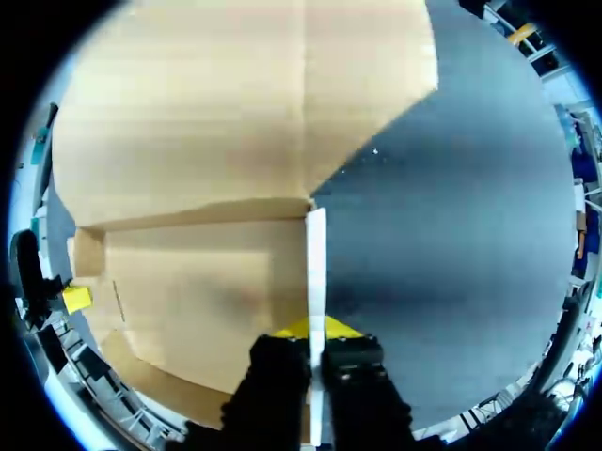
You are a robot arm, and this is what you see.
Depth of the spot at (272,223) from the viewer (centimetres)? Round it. 10cm
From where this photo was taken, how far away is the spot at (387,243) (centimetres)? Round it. 10cm
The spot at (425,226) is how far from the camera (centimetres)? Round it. 10cm
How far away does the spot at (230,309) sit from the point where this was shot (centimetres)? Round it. 11cm
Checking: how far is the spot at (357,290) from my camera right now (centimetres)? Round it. 11cm
